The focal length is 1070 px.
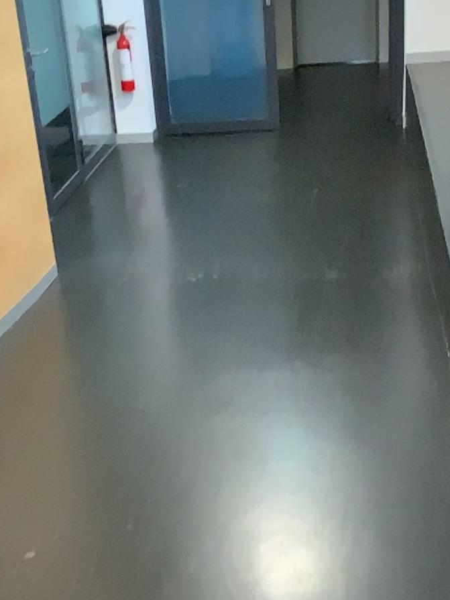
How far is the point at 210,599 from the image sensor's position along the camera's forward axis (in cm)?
266

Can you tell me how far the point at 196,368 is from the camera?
4.31 metres

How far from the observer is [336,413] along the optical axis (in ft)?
12.3

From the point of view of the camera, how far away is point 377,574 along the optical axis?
2.73 metres

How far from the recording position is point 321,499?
3.15 m

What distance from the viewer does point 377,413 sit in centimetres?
374
